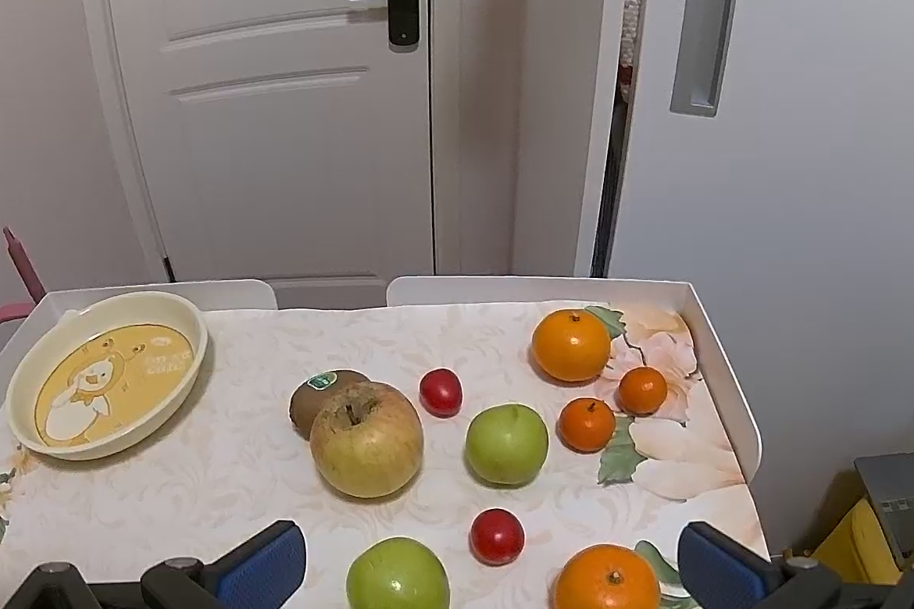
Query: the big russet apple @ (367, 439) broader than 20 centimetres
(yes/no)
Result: no
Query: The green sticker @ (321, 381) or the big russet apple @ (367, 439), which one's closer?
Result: big russet apple
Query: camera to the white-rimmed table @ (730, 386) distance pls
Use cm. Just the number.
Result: 41.0
